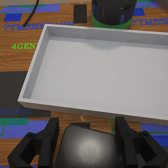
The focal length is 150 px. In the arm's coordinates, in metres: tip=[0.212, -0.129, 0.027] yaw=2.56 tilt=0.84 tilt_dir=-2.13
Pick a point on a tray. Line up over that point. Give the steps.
Tray: pixel (114, 75)
Where the gripper would land if lowered vertically: (87, 128)
Offset right in the picture ≈ 0.038 m
Offset up in the picture ≈ 0.071 m
Picture right, in the arm's axes = (cos(yaw), sin(yaw)) = (cos(2.56), sin(2.56)) = (-0.836, 0.549)
Picture up, in the arm's axes = (-sin(yaw), cos(yaw)) = (-0.549, -0.836)
Move = offset right * picture right + offset up * picture up = 0.038 * (-0.836, 0.549) + 0.071 * (-0.549, -0.836) = (-0.071, -0.038) m
New position = tip + move = (0.212, -0.129) + (-0.071, -0.038) = (0.141, -0.167) m
Length of the move = sqrt((-0.071)^2 + (-0.038)^2) = 0.081 m
Lined up before the move (within 0.02 m)? 0.081 >= 0.02, so no
